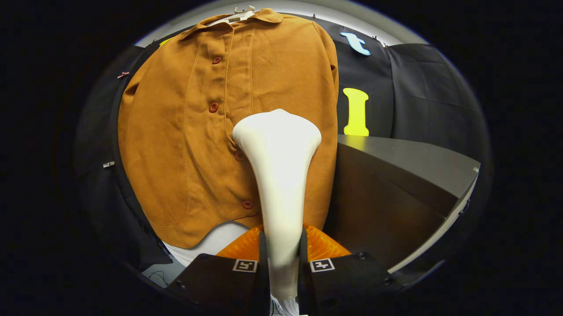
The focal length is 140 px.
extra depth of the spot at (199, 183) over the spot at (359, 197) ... 45 millimeters
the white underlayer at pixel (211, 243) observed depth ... 176 millimeters
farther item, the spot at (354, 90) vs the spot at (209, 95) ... The spot at (354, 90)
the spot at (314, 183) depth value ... 188 millimeters
